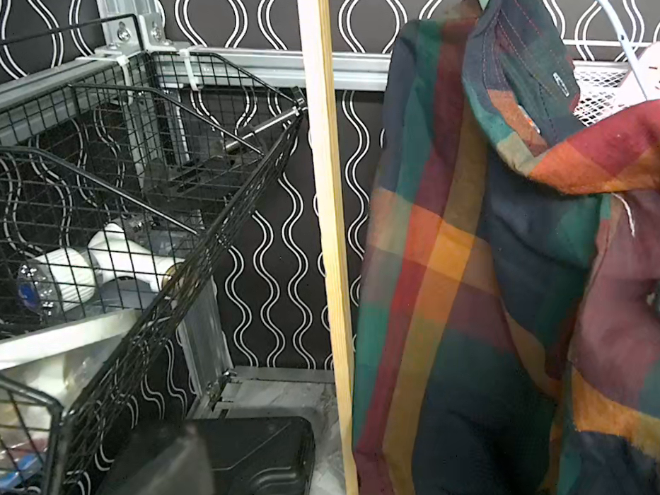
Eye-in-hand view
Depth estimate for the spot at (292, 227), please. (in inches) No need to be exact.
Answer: Roughly 24 in from the viewpoint.
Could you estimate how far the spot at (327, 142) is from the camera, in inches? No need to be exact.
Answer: The camera is 12 in from the spot at (327, 142).
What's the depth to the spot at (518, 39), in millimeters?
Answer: About 275 mm.
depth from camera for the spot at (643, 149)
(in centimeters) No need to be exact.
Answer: About 19 cm from the camera.
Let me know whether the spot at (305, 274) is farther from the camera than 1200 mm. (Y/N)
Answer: N
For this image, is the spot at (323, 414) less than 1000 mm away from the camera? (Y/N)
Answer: Y
